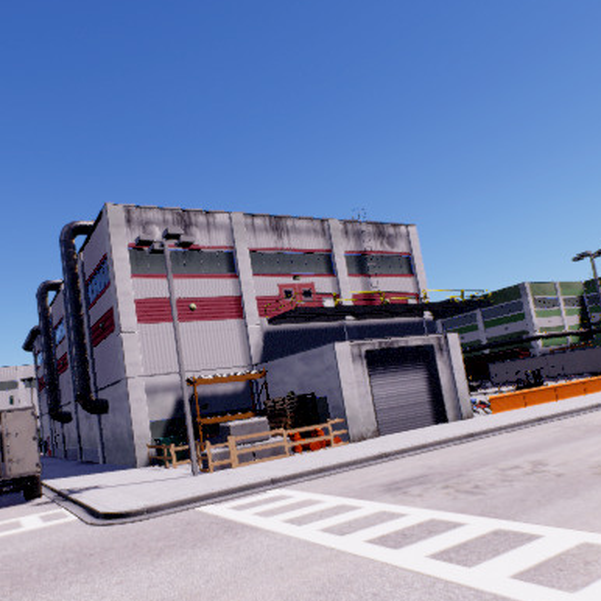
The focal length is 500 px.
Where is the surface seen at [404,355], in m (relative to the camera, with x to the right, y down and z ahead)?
(5.40, 3.09, 27.59)

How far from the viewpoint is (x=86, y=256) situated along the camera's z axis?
33.3 metres

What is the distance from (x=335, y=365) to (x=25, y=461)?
47.6 feet

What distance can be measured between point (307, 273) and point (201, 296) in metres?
8.46

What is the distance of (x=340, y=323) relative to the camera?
35.8 meters

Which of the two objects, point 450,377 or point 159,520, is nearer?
point 159,520

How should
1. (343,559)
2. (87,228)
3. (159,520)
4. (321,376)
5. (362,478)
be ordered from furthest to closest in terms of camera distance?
(87,228)
(321,376)
(362,478)
(159,520)
(343,559)

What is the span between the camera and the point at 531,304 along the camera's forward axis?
80508mm

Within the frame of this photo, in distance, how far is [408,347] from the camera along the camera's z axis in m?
28.0

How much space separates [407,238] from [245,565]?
1428 inches

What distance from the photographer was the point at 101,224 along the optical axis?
2948cm

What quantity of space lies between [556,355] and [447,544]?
58.9m

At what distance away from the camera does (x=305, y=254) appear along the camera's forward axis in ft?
117

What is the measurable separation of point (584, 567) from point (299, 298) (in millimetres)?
28017

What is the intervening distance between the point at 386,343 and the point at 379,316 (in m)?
11.3

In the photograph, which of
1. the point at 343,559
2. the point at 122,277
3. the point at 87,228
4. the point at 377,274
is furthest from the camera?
the point at 377,274

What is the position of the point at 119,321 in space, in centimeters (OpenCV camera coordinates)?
(-1011, 119, 2654)

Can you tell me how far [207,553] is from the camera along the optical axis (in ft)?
29.7

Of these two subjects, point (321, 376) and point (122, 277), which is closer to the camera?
point (321, 376)

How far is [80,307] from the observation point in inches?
1202

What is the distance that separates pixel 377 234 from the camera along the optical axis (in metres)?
40.1

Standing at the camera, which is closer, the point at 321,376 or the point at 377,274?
the point at 321,376

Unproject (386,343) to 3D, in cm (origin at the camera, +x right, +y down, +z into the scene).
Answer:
(434, 234, 2666)
